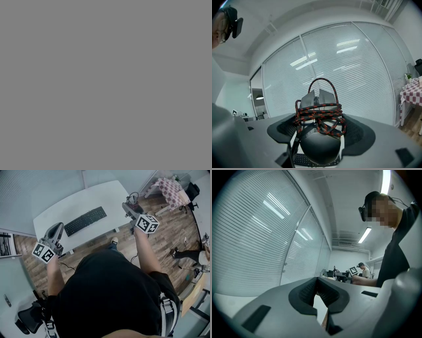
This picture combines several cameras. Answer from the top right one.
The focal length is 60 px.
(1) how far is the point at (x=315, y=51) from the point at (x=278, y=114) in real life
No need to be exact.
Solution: About 127 cm.
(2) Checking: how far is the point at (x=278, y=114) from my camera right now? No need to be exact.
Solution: About 83 cm.
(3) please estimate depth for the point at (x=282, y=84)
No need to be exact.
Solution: About 88 cm.
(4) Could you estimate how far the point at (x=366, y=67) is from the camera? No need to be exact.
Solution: About 66 cm.
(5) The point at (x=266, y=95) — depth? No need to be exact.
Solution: About 94 cm.
